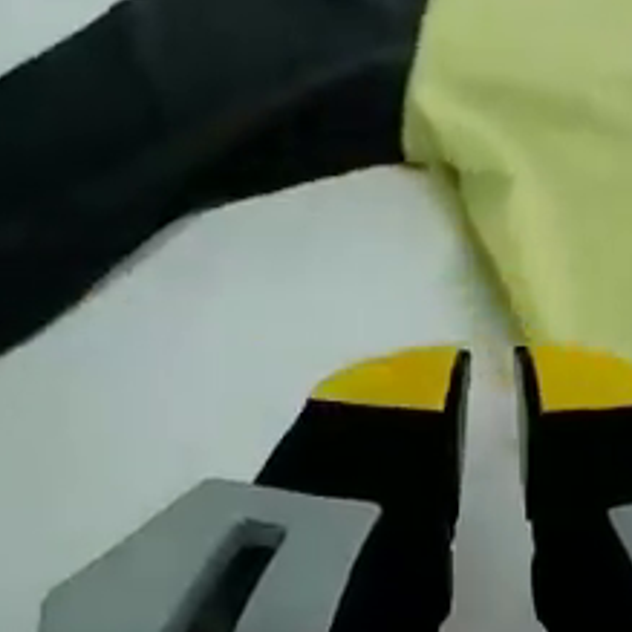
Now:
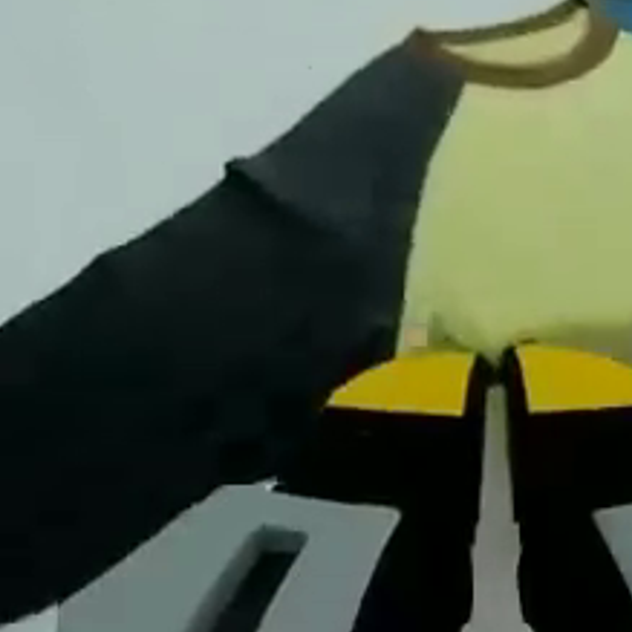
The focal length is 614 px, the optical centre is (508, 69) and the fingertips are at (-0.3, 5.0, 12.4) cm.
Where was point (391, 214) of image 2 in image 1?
out of view
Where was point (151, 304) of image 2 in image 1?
[168, 40]
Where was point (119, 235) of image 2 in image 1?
out of view
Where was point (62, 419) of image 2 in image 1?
[61, 153]
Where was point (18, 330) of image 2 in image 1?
[28, 74]
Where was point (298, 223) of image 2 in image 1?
out of view
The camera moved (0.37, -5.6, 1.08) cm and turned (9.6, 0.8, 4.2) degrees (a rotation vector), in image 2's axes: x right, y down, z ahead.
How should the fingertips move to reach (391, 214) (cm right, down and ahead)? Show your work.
Same point in image 1: out of view, so can't triangulate
Estimated depth ~ 25.1 cm
Right of the camera ~ -5.0 cm
Down from the camera ~ 6.2 cm
Offset = (right, down, depth) - fingertips = (-5.0, 6.2, 25.1) - (-0.3, 5.0, 12.4) = (-4.7, 1.2, 12.7) cm
Between the fingers? no
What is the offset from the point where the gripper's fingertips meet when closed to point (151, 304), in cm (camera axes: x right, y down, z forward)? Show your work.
Same point in image 1: (168, 40)
Lens distortion: too large to triangulate
Estimated depth ~ 19.5 cm
Right of the camera ~ -13.8 cm
Down from the camera ~ 9.1 cm
Offset = (right, down, depth) - fingertips = (-13.8, 9.1, 19.5) - (-0.3, 5.0, 12.4) = (-13.5, 4.1, 7.1) cm
Between the fingers? no
